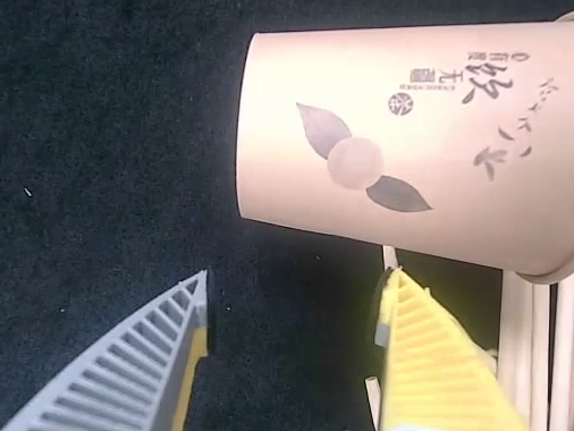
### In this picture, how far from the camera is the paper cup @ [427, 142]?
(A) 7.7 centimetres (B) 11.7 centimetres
B

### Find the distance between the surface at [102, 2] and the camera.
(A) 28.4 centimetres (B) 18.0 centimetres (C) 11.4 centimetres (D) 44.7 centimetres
B

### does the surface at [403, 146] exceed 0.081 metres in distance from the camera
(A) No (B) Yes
B

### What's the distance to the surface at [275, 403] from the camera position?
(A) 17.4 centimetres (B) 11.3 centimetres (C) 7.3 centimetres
A

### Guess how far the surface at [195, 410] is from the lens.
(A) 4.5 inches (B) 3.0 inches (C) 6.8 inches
C

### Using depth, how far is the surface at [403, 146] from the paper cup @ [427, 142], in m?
0.005 metres.

